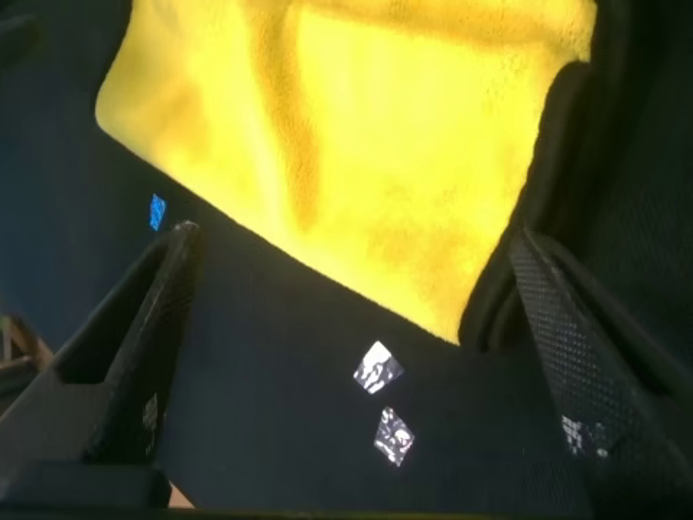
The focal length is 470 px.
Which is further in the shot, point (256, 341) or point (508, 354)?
point (256, 341)

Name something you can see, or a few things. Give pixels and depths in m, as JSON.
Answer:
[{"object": "yellow towel", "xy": [361, 130], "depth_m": 0.224}]

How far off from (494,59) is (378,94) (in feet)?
0.173

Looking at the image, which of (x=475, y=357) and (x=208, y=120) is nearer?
(x=475, y=357)

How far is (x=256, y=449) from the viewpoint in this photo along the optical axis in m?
0.312

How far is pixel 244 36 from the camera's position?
0.788 ft

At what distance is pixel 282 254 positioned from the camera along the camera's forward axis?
273mm

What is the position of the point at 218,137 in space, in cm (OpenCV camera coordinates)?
(-7.5, -7.1, 27.1)

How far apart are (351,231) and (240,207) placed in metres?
0.072

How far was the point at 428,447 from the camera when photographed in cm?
23.5

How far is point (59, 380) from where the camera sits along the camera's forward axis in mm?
77

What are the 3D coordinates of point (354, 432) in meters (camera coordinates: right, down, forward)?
(0.004, 0.096, 0.261)

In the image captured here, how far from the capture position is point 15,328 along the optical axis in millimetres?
2199

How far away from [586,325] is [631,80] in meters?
0.117

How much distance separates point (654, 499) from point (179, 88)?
292mm

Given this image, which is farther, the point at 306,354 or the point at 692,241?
the point at 306,354

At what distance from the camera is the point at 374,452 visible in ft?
0.836

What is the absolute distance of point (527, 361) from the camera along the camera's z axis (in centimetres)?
20.2
